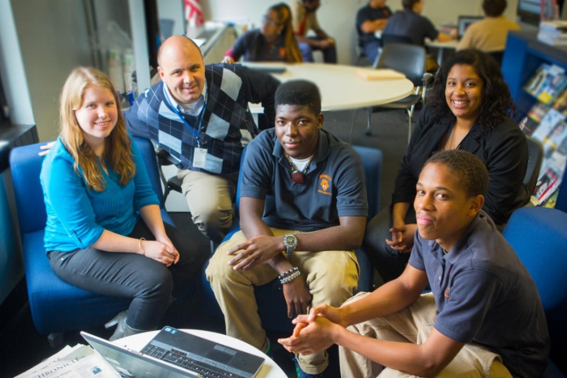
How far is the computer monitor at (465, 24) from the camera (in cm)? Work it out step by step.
Endpoints: (458, 37), (482, 16)
Actual size ≈ 32.1 cm
Size in the image = √((482 - 458)² + (37 - 16)²) = 32 px
Focal length ≈ 490 px
Distance = focal length · actual size / size in the image = 490 · 32.1 / 32 = 491.5 cm
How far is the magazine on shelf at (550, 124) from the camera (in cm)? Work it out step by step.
Endpoints: (558, 112), (535, 138)
Actual size ≈ 22.7 cm
Size in the image = √((558 - 535)² + (138 - 112)²) = 35 px
Distance = focal length · actual size / size in the image = 490 · 22.7 / 35 = 317.8 cm
